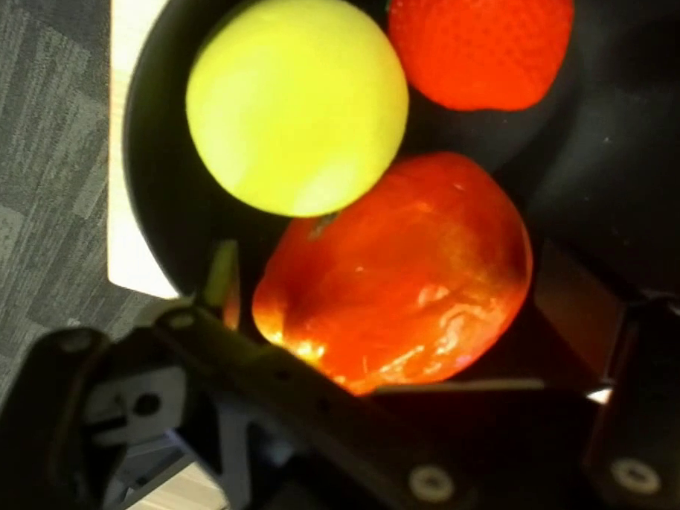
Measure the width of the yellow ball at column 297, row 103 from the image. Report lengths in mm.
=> Approximately 56 millimetres.
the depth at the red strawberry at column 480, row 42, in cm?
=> Depth: 13.0 centimetres.
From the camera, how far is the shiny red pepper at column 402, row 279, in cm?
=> Its depth is about 14.2 centimetres.
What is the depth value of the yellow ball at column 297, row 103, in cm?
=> About 12.7 centimetres from the camera.
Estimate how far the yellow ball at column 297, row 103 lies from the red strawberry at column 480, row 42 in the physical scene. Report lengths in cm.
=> approx 4.6 centimetres
